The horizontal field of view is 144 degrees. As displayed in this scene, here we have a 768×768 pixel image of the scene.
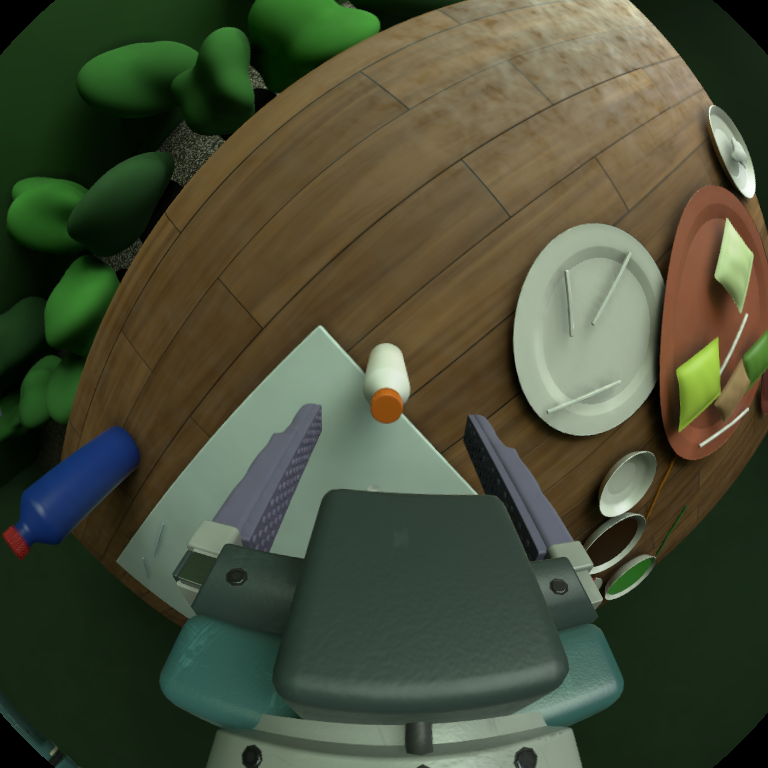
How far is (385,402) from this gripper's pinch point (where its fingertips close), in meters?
0.092

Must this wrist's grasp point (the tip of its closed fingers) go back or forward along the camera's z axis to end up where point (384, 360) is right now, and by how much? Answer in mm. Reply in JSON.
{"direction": "forward", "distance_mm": 160}

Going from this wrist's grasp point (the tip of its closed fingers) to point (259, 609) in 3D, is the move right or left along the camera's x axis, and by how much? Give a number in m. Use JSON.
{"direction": "left", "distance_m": 0.028}

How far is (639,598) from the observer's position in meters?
1.559

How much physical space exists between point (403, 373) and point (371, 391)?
38mm

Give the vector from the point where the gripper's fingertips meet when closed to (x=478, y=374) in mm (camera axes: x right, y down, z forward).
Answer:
(135, -36, 270)

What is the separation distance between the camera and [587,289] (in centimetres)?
38.7

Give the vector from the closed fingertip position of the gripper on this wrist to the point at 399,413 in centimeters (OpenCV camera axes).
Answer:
(0.8, 0.4, 9.4)

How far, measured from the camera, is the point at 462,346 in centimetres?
42.4

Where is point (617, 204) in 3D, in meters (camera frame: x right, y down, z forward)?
(0.391, -0.301, 0.341)

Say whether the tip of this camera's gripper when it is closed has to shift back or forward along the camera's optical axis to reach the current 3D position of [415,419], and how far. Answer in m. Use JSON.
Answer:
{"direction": "forward", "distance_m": 0.294}

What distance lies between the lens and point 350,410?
0.443 m

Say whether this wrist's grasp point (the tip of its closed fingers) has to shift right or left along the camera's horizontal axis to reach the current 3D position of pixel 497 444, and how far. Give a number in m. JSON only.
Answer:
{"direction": "right", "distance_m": 0.046}

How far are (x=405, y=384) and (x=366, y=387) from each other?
0.126 feet

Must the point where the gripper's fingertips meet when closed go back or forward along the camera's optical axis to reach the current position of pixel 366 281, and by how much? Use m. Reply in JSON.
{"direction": "forward", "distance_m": 0.230}

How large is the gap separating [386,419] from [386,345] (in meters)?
0.164

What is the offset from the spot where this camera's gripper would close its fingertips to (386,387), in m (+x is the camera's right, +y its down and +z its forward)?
(-0.003, -0.019, 0.115)

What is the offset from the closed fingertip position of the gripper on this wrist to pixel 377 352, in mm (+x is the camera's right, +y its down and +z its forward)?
(-14, -61, 209)

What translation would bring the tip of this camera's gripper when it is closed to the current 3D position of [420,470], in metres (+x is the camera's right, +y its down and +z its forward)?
(0.053, 0.118, 0.309)

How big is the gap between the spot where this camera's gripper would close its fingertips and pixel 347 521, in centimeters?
12.7
